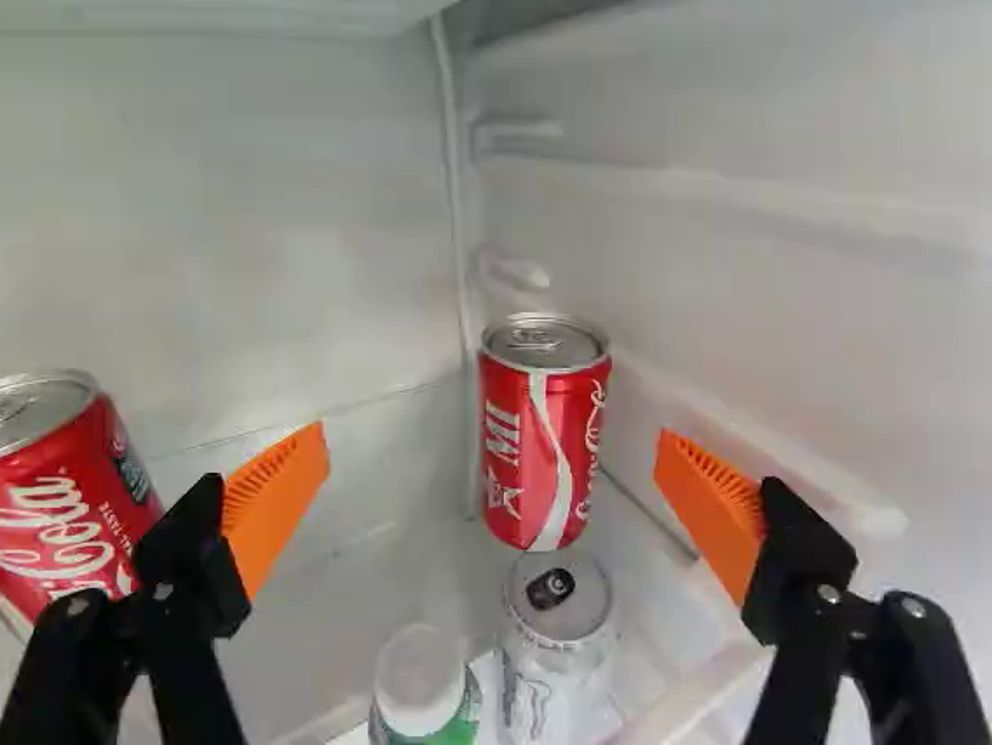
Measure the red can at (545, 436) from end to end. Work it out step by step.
Physical span ≈ 11.1 cm
Edge pixels: (545, 314), (545, 550)
Apparent span = 550 − 314 = 236 px
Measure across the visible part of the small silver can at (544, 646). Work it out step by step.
Physical span ≈ 5.2 cm
Edge pixels: (500, 645), (614, 648)
Apparent span = √((614 − 500)² + (648 − 645)²) = 114 px
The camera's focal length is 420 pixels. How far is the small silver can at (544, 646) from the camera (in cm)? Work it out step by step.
Depth = focal length × physical span / apparent span = 420 × 5.2 / 114 = 19.2 cm
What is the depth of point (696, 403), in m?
0.177
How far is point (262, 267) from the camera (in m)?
0.266
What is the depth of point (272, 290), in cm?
27.3
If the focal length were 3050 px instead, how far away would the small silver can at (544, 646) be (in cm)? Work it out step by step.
Depth = focal length × physical span / apparent span = 3050 × 5.2 / 114 = 139.1 cm
